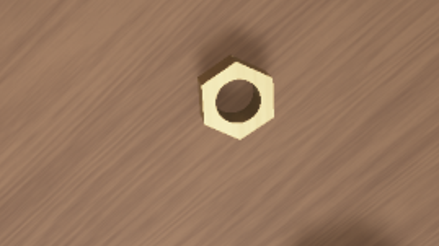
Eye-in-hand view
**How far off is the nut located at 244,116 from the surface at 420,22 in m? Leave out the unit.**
0.056

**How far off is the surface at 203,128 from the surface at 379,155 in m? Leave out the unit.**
0.054

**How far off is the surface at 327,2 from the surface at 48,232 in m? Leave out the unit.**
0.107

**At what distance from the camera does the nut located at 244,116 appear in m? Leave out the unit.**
0.174

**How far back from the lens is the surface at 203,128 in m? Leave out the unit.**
0.179

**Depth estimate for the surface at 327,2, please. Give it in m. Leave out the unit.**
0.174

